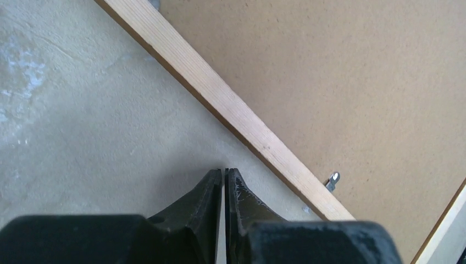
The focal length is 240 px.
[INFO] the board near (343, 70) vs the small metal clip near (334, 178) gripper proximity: the small metal clip
